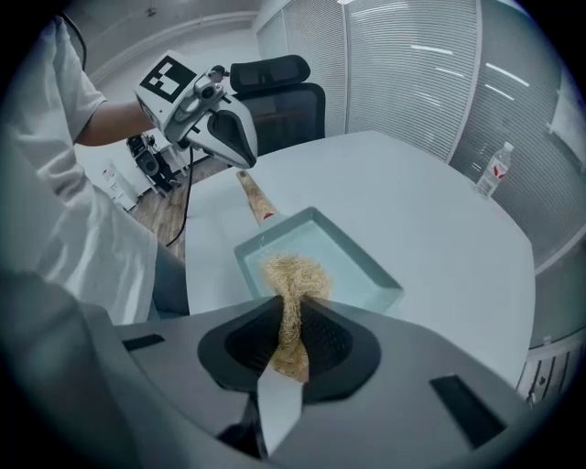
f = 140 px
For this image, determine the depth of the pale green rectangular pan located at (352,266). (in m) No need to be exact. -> 0.18 metres.
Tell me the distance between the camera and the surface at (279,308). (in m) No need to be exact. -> 0.10 metres.
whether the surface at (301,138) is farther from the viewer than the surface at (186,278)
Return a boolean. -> True
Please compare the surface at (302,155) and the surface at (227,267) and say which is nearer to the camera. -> The surface at (227,267).
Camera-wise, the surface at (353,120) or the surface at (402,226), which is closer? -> The surface at (402,226).
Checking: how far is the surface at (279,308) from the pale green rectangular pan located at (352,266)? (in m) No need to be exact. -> 0.12 metres.
